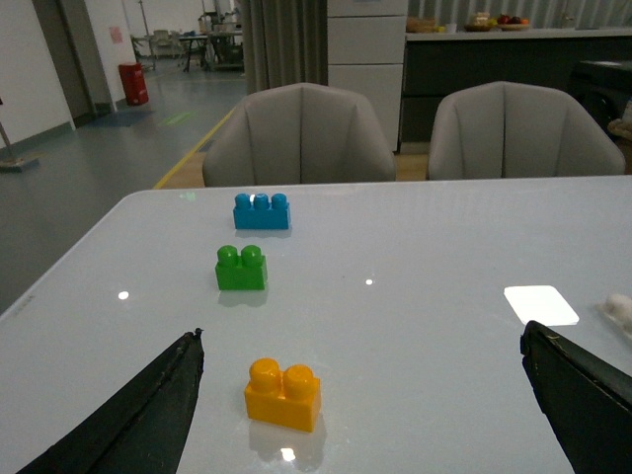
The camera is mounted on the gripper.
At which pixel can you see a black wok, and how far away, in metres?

Black wok not found.

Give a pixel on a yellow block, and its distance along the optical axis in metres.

(282, 393), 0.353 metres

